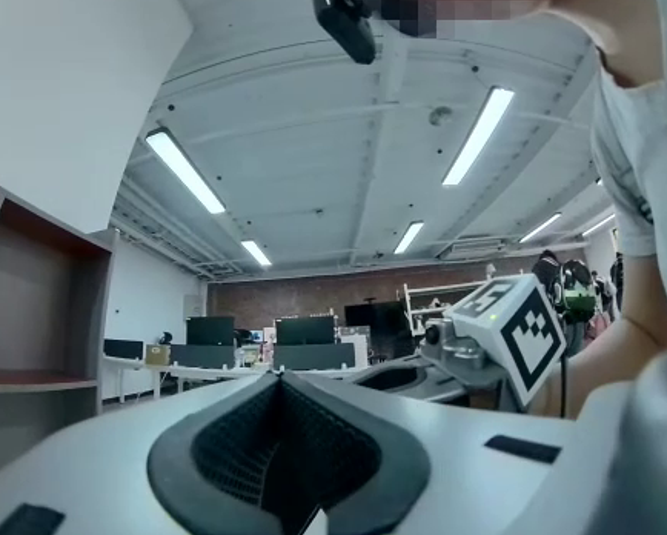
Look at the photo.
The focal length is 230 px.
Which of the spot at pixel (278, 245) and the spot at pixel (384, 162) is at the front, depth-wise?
spot at pixel (384, 162)
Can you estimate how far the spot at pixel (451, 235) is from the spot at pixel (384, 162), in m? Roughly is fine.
2.9
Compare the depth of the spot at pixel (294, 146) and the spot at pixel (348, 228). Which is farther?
spot at pixel (348, 228)
